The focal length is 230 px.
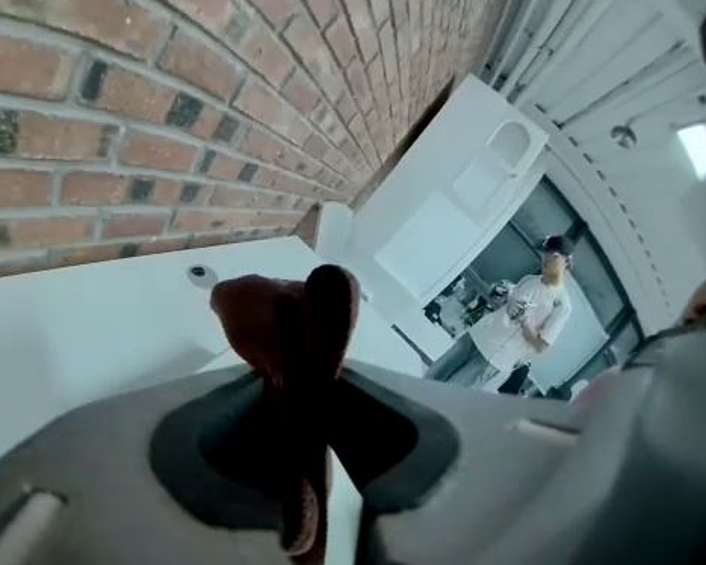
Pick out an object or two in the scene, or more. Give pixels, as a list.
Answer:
- cloth (294, 324)

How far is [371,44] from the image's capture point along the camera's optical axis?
1.073 feet

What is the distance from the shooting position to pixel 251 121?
27.5 cm

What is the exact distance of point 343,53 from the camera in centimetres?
29.8

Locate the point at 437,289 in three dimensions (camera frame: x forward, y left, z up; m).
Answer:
(1.465, -0.537, -0.049)

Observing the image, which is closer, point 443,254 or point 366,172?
point 366,172

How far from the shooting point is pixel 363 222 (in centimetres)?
126.2

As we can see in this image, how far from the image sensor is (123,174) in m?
0.162

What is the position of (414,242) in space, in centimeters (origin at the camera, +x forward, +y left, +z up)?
(133.3, -36.5, 22.7)

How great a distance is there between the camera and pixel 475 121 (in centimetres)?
101.3

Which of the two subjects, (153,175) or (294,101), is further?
(294,101)

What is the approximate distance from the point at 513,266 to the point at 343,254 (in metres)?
2.484

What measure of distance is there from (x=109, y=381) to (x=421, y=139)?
1431mm

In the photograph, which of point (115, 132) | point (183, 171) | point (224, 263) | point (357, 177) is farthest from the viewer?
point (357, 177)

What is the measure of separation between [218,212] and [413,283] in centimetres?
123.0

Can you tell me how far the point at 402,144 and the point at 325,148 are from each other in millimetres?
876

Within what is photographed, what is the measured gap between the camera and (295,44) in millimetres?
213

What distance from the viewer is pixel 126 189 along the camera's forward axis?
0.179 m
